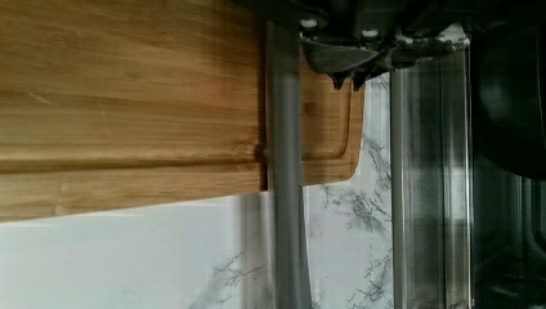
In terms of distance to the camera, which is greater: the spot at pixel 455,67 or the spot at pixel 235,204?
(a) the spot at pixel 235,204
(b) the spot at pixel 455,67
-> b
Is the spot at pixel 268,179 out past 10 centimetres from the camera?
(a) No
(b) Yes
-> b
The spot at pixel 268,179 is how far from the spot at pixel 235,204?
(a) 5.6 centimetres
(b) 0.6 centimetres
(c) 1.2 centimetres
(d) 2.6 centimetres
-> d
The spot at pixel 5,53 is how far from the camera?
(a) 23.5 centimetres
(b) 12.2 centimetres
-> b
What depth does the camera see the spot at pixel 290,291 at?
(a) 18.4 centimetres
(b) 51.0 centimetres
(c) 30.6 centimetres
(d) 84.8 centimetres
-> a
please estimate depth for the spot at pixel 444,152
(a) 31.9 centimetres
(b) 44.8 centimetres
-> a
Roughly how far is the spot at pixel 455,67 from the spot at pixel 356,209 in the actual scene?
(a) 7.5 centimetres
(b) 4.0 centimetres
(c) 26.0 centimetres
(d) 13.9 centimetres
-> d
